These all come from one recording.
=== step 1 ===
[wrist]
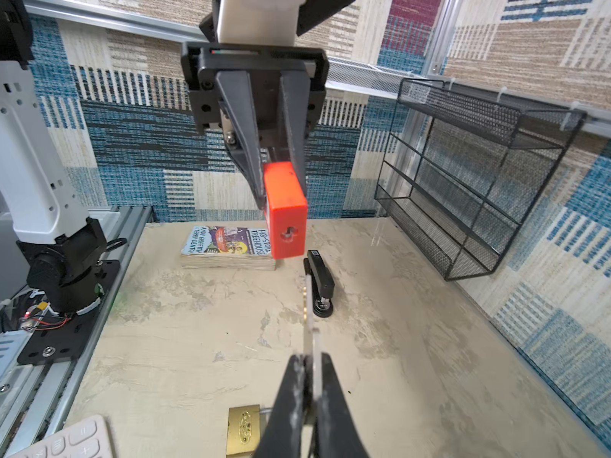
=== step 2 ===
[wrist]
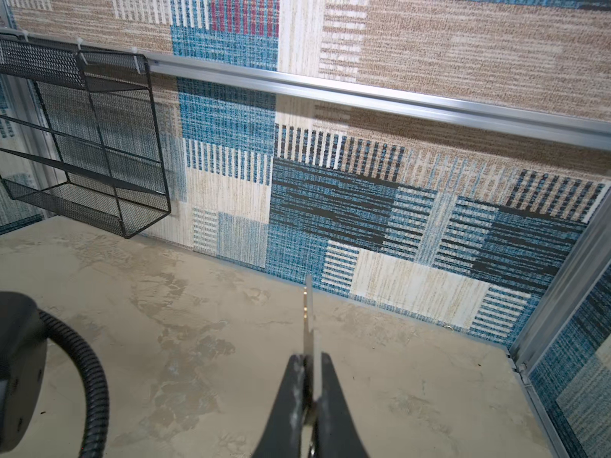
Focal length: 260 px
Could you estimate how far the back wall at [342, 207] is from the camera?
About 525 mm
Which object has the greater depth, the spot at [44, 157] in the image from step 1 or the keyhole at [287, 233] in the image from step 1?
The spot at [44, 157] in the image from step 1
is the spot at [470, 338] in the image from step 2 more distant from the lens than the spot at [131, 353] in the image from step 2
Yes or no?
Yes
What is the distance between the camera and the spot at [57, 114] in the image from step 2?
About 616 mm
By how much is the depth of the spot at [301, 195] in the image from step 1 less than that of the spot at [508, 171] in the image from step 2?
273 mm
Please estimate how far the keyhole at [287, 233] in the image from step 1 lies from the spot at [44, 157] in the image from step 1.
About 359 mm
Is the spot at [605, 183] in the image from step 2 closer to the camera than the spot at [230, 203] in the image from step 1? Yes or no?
Yes
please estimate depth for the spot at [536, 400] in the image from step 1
About 416 mm
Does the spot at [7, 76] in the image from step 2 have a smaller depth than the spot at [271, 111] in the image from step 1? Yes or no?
No
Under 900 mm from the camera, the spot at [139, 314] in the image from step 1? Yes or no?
Yes
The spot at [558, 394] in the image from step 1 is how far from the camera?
About 451 mm
